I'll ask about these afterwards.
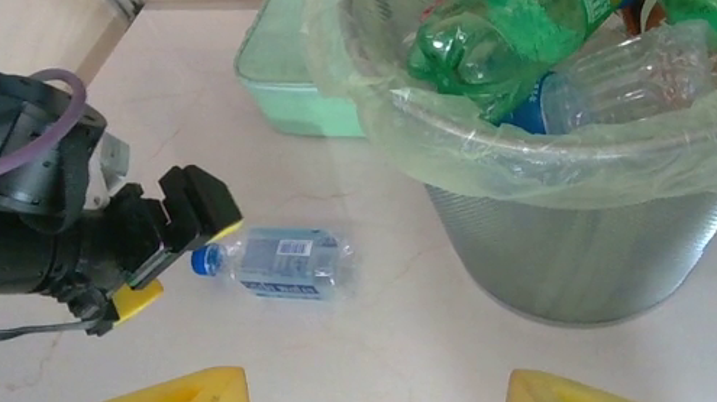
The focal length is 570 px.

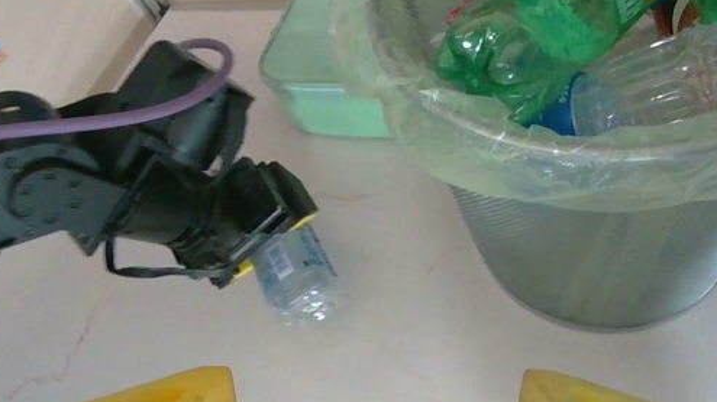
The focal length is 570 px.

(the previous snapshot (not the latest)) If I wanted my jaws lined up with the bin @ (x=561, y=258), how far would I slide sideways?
right by 11.4 cm

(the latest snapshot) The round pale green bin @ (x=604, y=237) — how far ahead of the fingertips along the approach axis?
~20.1 cm

